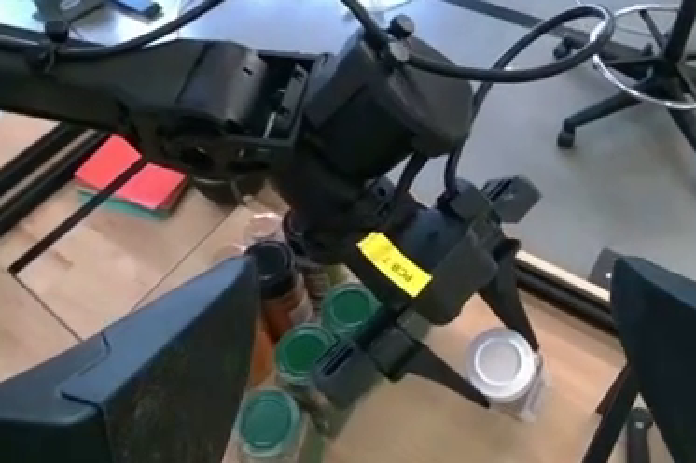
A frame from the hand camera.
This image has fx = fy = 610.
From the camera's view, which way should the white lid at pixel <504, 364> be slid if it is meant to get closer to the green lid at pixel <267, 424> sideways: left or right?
Left
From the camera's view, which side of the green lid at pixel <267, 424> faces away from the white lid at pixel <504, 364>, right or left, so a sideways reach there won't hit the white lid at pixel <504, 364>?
Left
